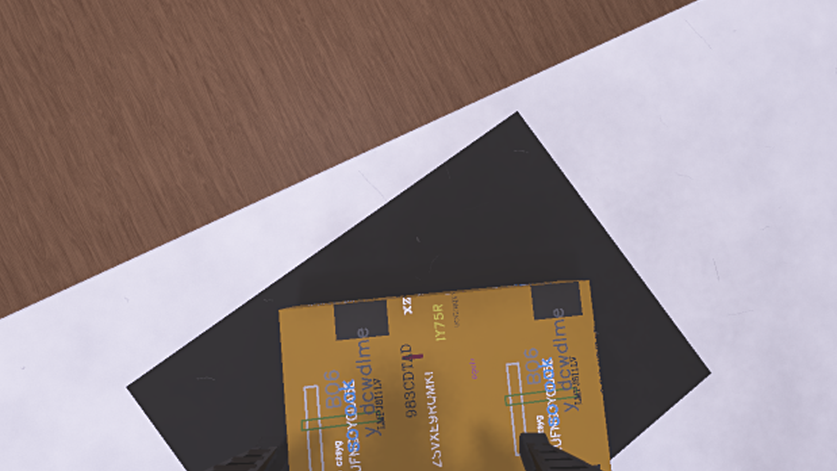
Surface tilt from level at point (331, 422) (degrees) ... 0
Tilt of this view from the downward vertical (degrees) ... 8
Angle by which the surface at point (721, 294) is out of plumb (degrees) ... 90
